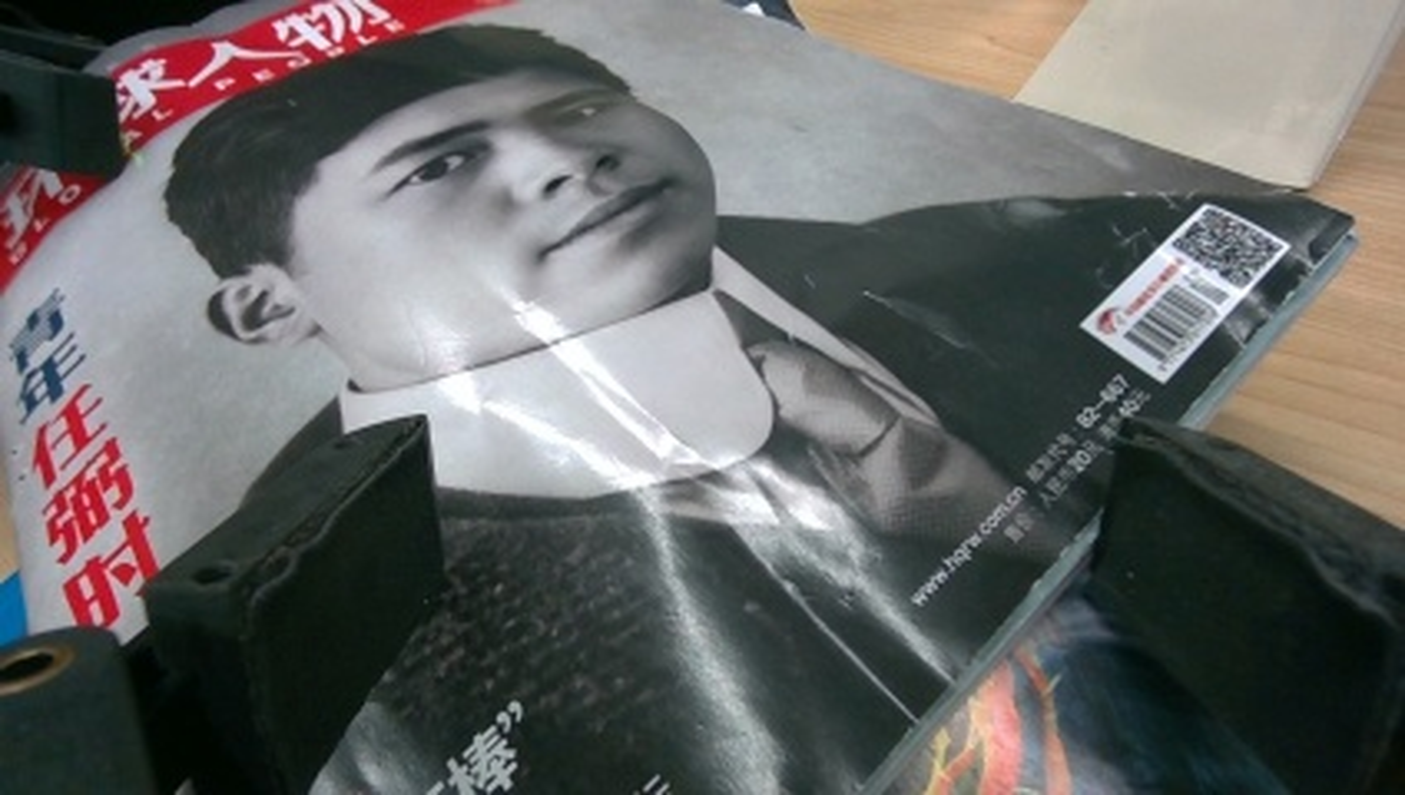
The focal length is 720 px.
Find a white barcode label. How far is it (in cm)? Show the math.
Location: (1174, 303)
Opposite edges: (1152, 256), (1220, 319)
Span in pixels = √((1220 − 1152)² + (319 − 256)²) = 93 px
True span ≈ 1.4 cm
Distance = focal length × true span ÷ span in pixels = 720 × 1.4 ÷ 93 = 10.8 cm
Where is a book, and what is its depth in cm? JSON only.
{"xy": [773, 296], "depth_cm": 12.1}
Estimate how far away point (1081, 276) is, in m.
0.11
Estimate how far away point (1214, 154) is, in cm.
19.6
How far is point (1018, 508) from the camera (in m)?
0.09
